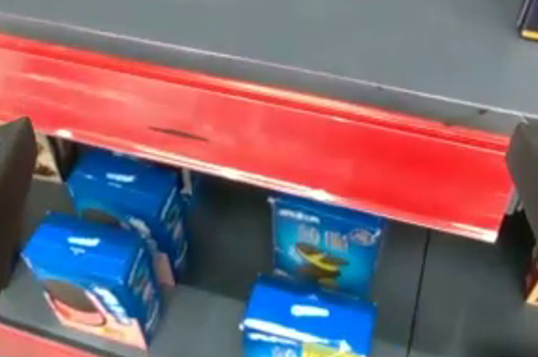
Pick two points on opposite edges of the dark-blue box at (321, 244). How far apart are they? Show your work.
Real size ≈ 9.7 cm
Edge pixels: (273, 233), (377, 258)
Size in pixels = √((377 - 273)² + (258 - 233)²) = 107 px
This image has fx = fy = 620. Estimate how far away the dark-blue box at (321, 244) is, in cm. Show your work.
Depth = focal length · real size / size in pixels = 620 · 9.7 / 107 = 56.2 cm
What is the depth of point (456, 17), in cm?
25.1
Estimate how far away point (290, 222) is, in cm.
56.3
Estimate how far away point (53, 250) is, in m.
0.566
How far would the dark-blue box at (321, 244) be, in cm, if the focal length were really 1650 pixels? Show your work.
Depth = focal length · real size / size in pixels = 1650 · 9.7 / 107 = 149.6 cm
